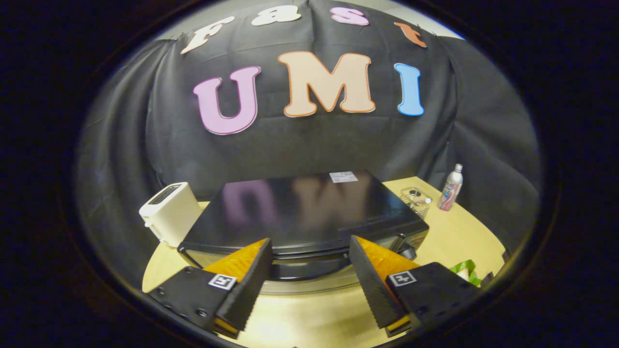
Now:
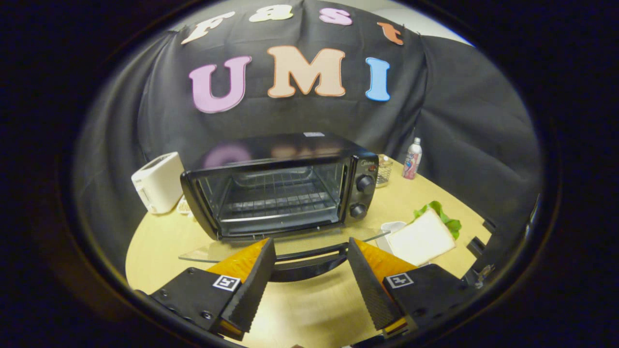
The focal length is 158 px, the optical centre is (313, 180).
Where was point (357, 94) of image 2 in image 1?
[387, 109]
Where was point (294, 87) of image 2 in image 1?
[315, 103]
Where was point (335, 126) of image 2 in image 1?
[366, 149]
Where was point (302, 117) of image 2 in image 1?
[327, 139]
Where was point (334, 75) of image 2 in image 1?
[361, 86]
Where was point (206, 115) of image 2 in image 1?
[217, 138]
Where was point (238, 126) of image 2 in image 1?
[254, 150]
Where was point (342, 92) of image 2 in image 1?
[372, 107]
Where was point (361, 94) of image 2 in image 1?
[393, 108]
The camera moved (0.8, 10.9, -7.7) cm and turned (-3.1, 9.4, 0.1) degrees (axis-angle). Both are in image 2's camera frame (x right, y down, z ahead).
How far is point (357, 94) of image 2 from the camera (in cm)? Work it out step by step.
Same point in image 1: (387, 109)
Lens distortion: too large to triangulate
Depth by eye ≈ 63.7 cm
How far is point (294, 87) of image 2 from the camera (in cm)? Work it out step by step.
Same point in image 1: (315, 103)
Lens distortion: too large to triangulate
Depth by eye ≈ 55.7 cm
